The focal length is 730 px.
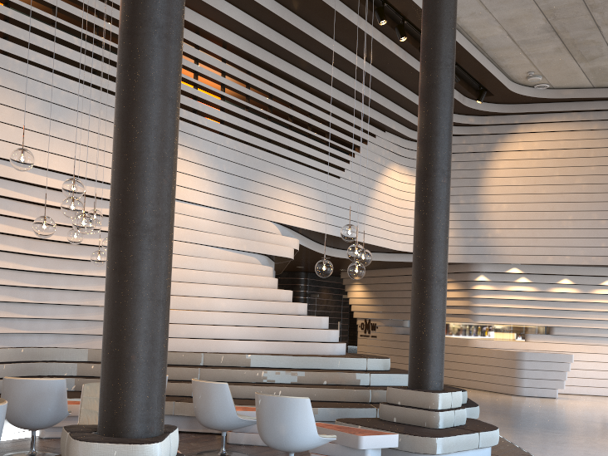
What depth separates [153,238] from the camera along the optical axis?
4.09m

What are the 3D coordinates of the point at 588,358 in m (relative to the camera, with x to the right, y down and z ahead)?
(6.12, 2.82, 15.85)

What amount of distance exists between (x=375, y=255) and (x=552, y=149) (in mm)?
4192

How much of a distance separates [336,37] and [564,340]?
8.56m

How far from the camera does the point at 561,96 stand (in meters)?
14.9

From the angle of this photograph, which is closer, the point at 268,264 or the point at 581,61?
the point at 268,264

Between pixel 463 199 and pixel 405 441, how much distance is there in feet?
31.3

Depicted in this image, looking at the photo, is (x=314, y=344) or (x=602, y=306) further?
(x=602, y=306)

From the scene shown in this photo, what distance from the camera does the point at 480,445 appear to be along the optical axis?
726 centimetres

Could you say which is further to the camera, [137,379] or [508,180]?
[508,180]

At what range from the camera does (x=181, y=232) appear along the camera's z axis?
31.5 feet

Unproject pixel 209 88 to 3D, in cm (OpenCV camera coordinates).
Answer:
(-131, -192, 1026)

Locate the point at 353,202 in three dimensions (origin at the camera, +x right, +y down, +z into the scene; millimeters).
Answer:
(913, -468, 13728)

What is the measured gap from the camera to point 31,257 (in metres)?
8.15

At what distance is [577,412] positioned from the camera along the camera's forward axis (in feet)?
40.9

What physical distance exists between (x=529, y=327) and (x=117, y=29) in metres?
11.3

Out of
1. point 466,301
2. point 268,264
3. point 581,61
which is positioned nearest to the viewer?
point 268,264

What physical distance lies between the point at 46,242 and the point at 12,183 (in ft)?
3.02

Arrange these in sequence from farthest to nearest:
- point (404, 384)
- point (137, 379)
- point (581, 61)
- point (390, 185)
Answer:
point (390, 185), point (581, 61), point (404, 384), point (137, 379)

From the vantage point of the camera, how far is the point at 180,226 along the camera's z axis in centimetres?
961

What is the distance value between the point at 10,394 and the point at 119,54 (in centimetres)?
364

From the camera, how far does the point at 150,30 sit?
4201mm

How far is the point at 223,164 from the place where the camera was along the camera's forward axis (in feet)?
34.2
